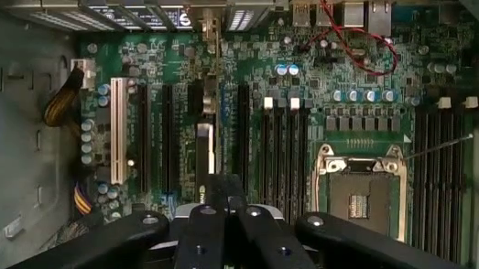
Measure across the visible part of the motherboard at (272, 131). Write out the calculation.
Physical size ~ 31.6 cm
Opposite edges: (81, 131), (469, 131)
Size in pixels = 469 - 81 = 388 px
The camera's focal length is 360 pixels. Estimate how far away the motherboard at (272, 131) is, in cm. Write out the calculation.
Distance from the camera = focal length * physical size / size in pixels = 360 * 31.6 / 388 = 29.3 cm
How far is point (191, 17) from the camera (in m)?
0.230
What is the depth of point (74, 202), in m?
0.307
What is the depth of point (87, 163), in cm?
29.9
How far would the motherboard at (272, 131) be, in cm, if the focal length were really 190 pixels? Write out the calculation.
Distance from the camera = focal length * physical size / size in pixels = 190 * 31.6 / 388 = 15.5 cm
